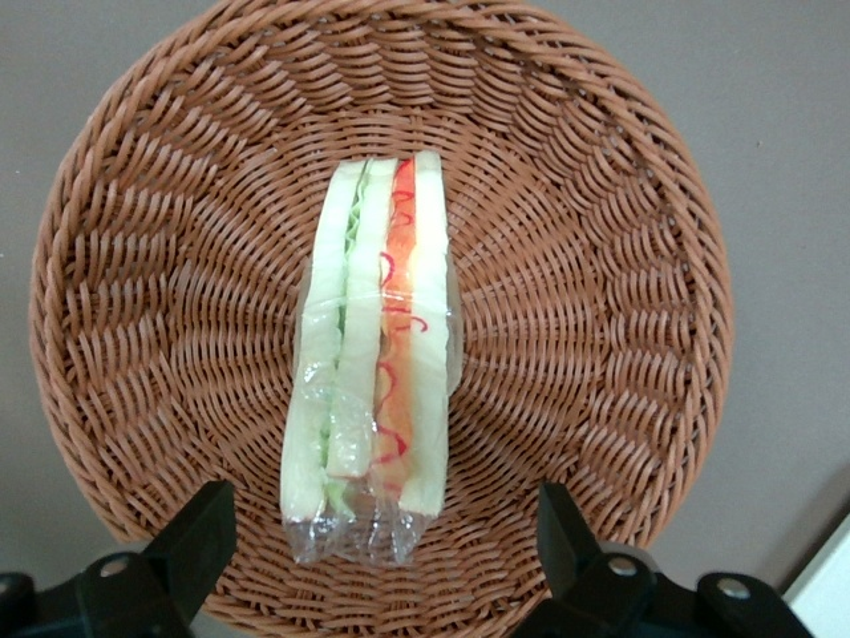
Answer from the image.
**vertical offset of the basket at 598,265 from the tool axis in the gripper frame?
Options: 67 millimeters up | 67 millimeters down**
67 millimeters up

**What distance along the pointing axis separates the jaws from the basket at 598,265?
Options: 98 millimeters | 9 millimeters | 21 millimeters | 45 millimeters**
98 millimeters

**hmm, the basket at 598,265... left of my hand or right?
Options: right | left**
right

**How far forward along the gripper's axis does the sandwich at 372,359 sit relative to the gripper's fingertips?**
9 millimeters.

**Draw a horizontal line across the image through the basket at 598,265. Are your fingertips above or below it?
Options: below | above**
below

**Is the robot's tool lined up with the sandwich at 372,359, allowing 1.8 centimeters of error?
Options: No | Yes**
No

